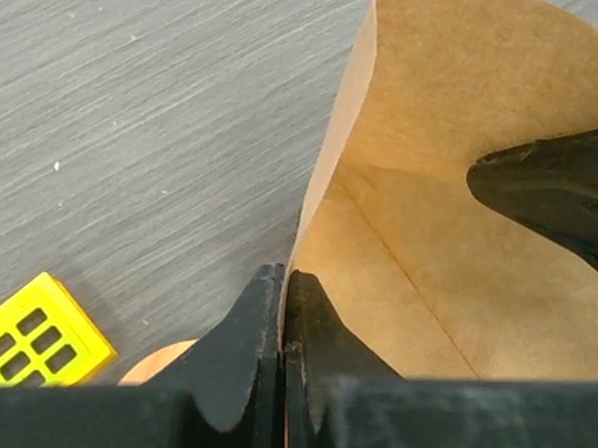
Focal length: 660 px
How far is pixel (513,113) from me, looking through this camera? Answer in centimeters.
around 12.4 cm
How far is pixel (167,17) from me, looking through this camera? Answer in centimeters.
around 49.1 cm
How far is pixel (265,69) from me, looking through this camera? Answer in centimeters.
around 48.5 cm
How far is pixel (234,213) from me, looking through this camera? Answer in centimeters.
around 45.0 cm
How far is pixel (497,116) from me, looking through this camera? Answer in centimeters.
around 12.6 cm
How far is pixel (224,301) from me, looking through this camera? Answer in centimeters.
around 43.2 cm
